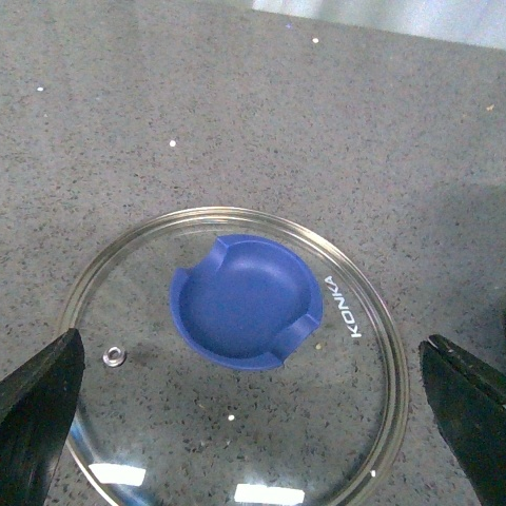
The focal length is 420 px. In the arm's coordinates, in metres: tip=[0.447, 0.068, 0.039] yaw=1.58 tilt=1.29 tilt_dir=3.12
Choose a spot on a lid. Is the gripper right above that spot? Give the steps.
Lid: pixel (173, 427)
Spot straight below the gripper: (203, 473)
Offset right in the picture ≈ -0.013 m
Offset up in the picture ≈ 0.018 m
Picture right, in the arm's axes = (cos(yaw), sin(yaw)) = (cos(1.58), sin(1.58)) = (-0.009, 1.000)
Picture up, in the arm's axes = (-sin(yaw), cos(yaw)) = (-1.000, -0.009)
Move = offset right × picture right + offset up × picture up = -0.013 × (-0.009, 1.000) + 0.018 × (-1.000, -0.009) = (-0.018, -0.013) m
Goal = tip + move = (0.447, 0.068) + (-0.018, -0.013) = (0.429, 0.055) m
Distance to move = √((-0.018)² + (-0.013)²) = 0.022 m
Lined up (within 0.02 m)? 0.022 ≥ 0.02, so no
